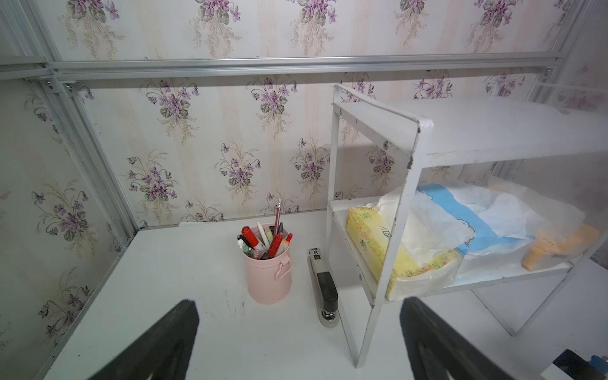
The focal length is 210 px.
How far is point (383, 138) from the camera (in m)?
0.198
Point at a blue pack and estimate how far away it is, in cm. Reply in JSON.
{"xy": [486, 238], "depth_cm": 25.5}
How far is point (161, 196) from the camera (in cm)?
58.3
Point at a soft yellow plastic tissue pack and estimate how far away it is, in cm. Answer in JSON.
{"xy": [368, 228], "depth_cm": 28.6}
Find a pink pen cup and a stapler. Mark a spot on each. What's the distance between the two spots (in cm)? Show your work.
Pink pen cup: at (269, 273), depth ≈ 37.8 cm
Stapler: at (324, 287), depth ≈ 38.6 cm
Gap across the image ≈ 10.1 cm
Depth gap = 38.6 - 37.8 = 0.8 cm
Total distance = sqrt(gap across the image^2 + depth gap^2) = sqrt(10.1^2 + 0.8^2) = 10.1 cm
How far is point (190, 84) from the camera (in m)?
0.475
